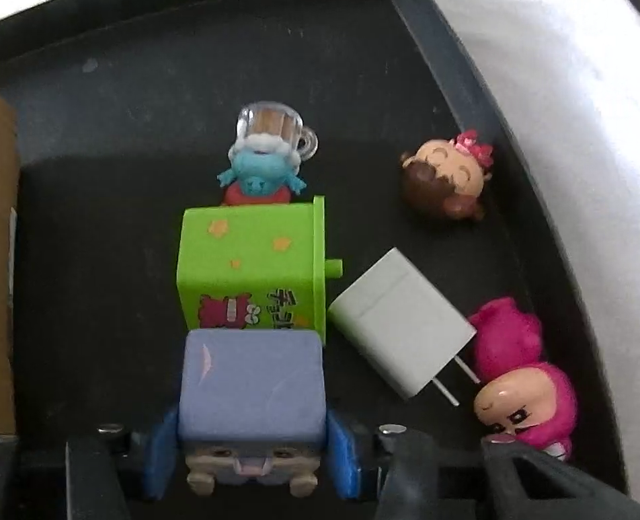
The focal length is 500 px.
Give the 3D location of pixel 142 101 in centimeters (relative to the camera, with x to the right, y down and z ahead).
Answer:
(-9.2, -8.5, 24.4)

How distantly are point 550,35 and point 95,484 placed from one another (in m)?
0.325

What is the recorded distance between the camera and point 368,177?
225 millimetres

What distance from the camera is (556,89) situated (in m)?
0.249

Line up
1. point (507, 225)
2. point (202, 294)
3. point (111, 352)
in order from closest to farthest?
point (202, 294) < point (111, 352) < point (507, 225)

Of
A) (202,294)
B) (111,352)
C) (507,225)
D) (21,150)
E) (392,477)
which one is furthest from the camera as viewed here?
(21,150)

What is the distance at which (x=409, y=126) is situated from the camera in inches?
9.41

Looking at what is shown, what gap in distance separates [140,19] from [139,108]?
78mm

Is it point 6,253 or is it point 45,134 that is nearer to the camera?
point 6,253

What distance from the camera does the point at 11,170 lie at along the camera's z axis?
0.192 meters

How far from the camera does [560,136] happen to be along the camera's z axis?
0.233 m

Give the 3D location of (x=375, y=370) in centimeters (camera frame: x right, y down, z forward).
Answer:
(2.2, 4.1, 18.7)

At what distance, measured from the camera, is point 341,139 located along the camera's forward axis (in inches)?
9.21

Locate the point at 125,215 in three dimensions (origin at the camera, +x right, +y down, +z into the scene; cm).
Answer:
(-8.8, -2.1, 21.5)

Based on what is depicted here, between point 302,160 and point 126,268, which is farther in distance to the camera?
point 302,160

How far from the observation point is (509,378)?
0.542 feet

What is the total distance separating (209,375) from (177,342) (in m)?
0.075

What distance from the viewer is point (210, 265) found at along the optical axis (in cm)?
15.9

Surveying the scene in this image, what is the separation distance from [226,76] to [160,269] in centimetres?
11.3

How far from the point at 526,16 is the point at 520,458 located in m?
0.294

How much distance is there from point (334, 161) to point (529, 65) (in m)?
0.138

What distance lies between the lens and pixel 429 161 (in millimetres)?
200

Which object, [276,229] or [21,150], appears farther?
[21,150]
